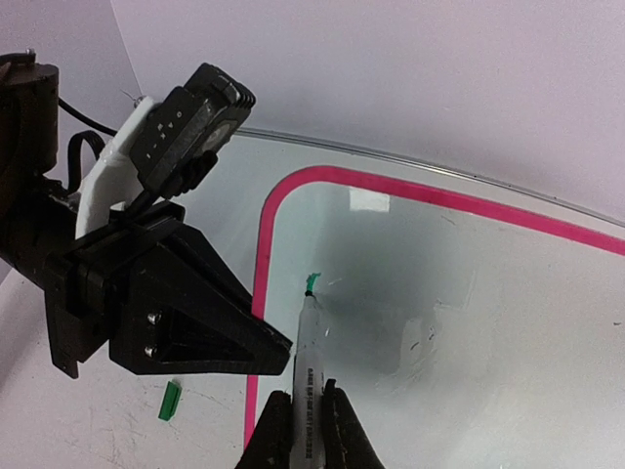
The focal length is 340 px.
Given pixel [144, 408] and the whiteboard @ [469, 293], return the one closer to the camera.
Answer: the whiteboard @ [469, 293]
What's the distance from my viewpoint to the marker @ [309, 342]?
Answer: roughly 112 millimetres
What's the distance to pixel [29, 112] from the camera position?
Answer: roughly 115 millimetres
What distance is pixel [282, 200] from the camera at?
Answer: roughly 133 millimetres
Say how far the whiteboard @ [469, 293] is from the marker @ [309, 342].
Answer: roughly 64 millimetres
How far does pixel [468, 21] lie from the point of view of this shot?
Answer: roughly 335 millimetres
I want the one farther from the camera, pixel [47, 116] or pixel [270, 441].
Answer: pixel [47, 116]
